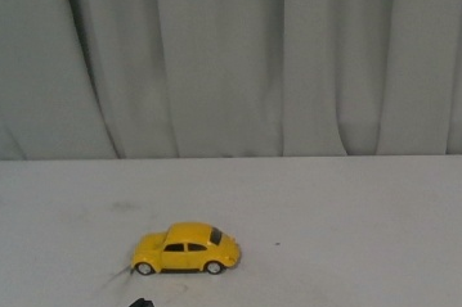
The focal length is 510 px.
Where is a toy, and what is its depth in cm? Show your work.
Pixel: (192, 245)
Edge pixels: (135, 249), (238, 247)
Span in pixels = √((238 − 135)² + (249 − 247)²) = 103 px
Real span ≈ 10.0 cm
Depth = focal length × real span / span in pixels = 510 × 10.0 / 103 = 49.5 cm
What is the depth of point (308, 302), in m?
0.477
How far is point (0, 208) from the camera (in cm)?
61.7
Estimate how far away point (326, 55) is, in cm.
59.5
